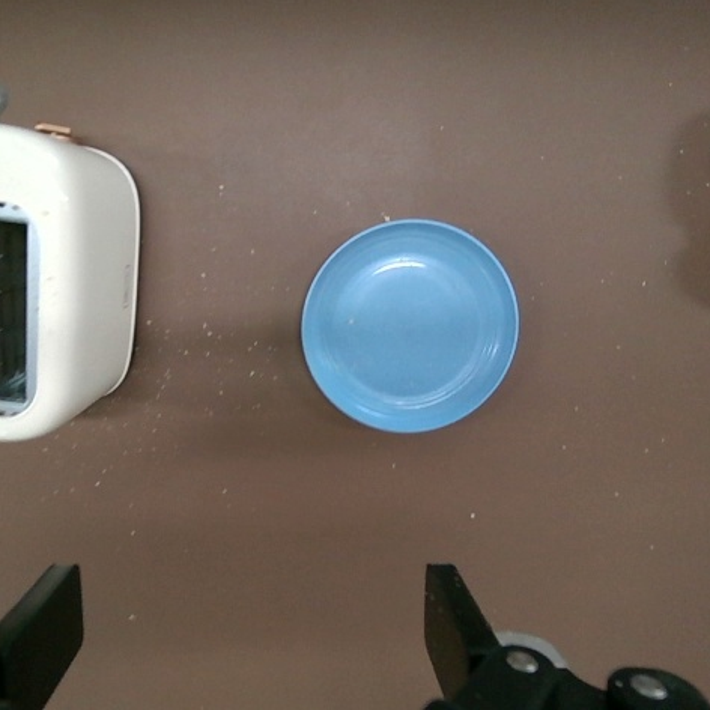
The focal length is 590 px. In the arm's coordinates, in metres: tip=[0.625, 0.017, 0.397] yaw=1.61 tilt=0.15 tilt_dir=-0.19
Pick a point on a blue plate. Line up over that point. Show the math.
Blue plate: at (409, 325)
Going straight down, the gripper lands at: (295, 322)
Gap right in the picture ≈ 0.109 m
Gap up in the picture ≈ -0.004 m
Picture right, in the arm's axes = (cos(yaw), sin(yaw)) = (cos(1.61), sin(1.61)) = (-0.039, 0.999)
Picture up, in the arm's axes = (-sin(yaw), cos(yaw)) = (-0.999, -0.039)
Move = gap right · picture right + gap up · picture up = 0.109 · (-0.039, 0.999) + (-0.004) · (-0.999, -0.039) = (0.000, 0.109) m
Goal = tip + move = (0.625, 0.017) + (0.000, 0.109) = (0.625, 0.126) m
Length of the move = √(0.000² + 0.109²) = 0.109 m
Lined up to begin with (within 0.02 m)? 0.109 ≥ 0.02, so no
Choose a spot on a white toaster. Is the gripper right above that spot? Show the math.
White toaster: at (14, 221)
Going straight down, the gripper lands at: (295, 322)
Gap right in the picture ≈ -0.187 m
Gap up in the picture ≈ 0.099 m
Picture right, in the arm's axes = (cos(yaw), sin(yaw)) = (cos(1.61), sin(1.61)) = (-0.039, 0.999)
Picture up, in the arm's axes = (-sin(yaw), cos(yaw)) = (-0.999, -0.039)
Move = gap right · picture right + gap up · picture up = -0.187 · (-0.039, 0.999) + 0.099 · (-0.999, -0.039) = (-0.092, -0.191) m
Goal = tip + move = (0.625, 0.017) + (-0.092, -0.191) = (0.533, -0.174) m
Length of the move = √((-0.092)² + (-0.191)²) = 0.212 m
Lined up (within 0.02 m)? 0.212 ≥ 0.02, so no
